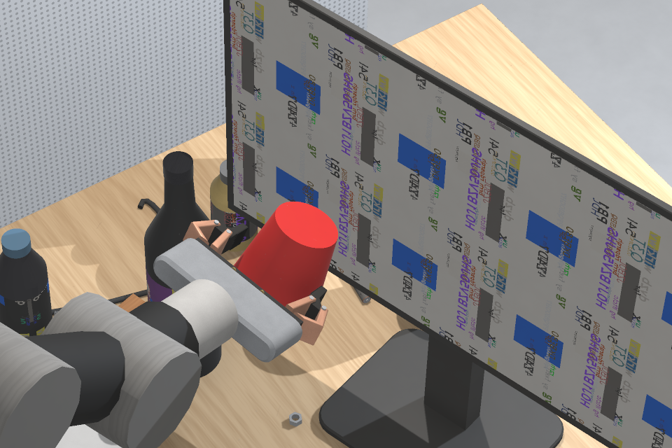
Can you tell how far the nut located at (293,416) is from the camera? about 2.50 m
Is it more than 5.4 m from the camera to the cup located at (290,252)? no
The bottle located at (23,285) from the nut located at (293,416), distance? about 0.31 m
How far is the cup located at (290,252) located from point (53,285)? about 0.52 m
Measure point (664,241) to point (495,372), straight line. about 0.35 m
Determine whether the bottle located at (23,285) is positioned at a distance of less than 1.4 m from the camera. no
Between point (495,372) and point (131,374), which is nearer the lens? point (131,374)
